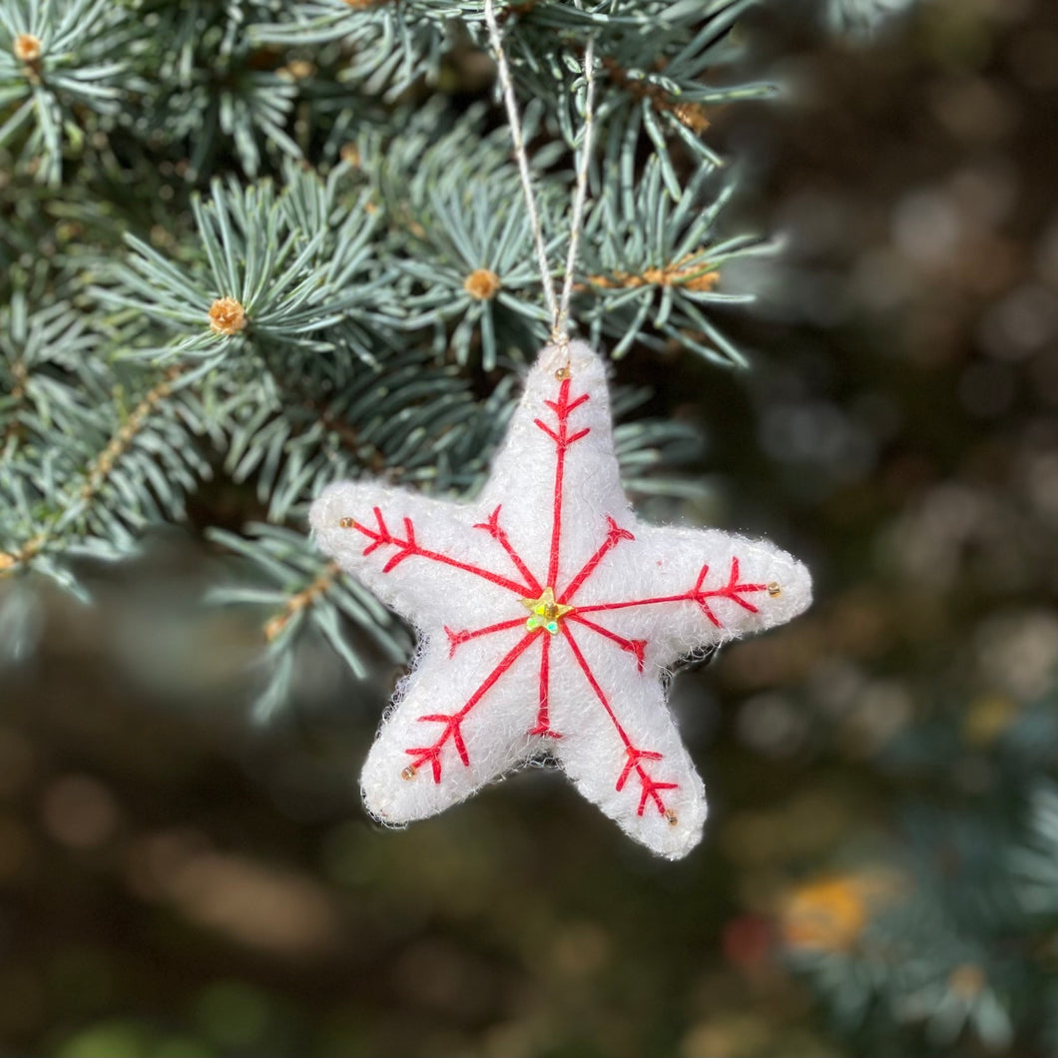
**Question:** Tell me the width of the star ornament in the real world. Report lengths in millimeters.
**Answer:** Around 94 mm

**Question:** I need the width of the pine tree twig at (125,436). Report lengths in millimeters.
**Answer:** Around 3 mm

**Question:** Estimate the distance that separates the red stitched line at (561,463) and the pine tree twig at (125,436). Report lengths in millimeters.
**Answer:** Around 87 mm

